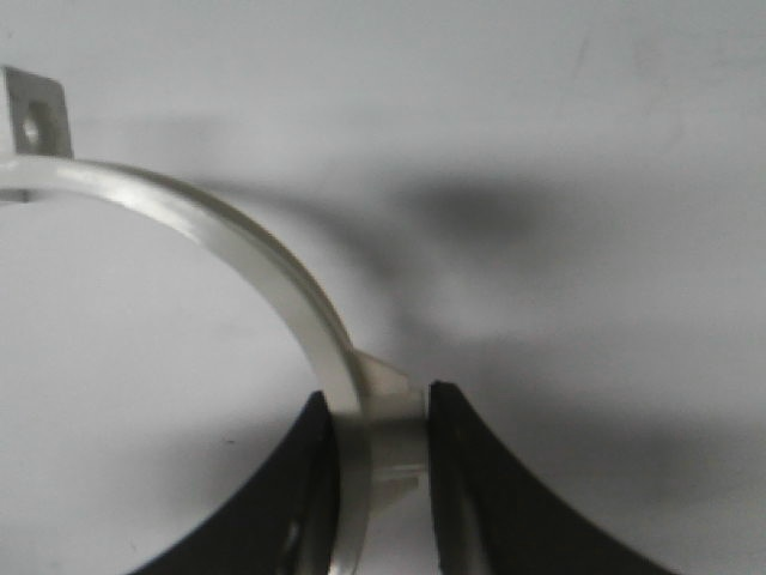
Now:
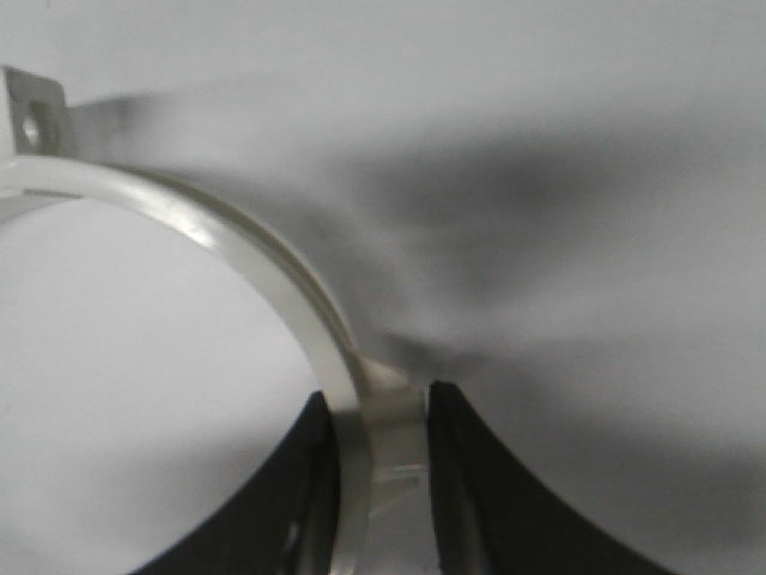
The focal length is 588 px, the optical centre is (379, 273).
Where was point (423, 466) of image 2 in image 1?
moved
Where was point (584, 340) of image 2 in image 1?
[435, 346]
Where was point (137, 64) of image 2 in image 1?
[74, 94]
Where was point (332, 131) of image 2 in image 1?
[237, 162]
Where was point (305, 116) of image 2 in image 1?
[216, 149]
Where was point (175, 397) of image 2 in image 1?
[87, 378]
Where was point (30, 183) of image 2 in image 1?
moved
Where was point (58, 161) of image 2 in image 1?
moved
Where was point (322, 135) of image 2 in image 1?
[229, 165]
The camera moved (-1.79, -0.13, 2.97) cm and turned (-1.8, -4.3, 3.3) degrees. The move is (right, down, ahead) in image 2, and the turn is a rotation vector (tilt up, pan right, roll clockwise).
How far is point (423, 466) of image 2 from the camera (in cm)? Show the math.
In image 1: it moved, so can't triangulate
Depth by eye: about 11.8 cm
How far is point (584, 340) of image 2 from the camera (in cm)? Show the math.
In image 1: (435, 346)
Lens distortion: small
Corrected for the turn = (435, 346) rotated by (1.8, 4.3, -3.3) degrees = (483, 323)
Shift in x = 483 - 584 = -101 px
Pixels from centre = 483 - 379 = 104 px
Depth = (focal length * move right - pixels from centre * move ahead) / shift = (588 * (-1.79) - 104 * 2.97) / (-101) = (-1052.52 - 308.88) / (-101) = -1361.4 / (-101) = 13.5 cm
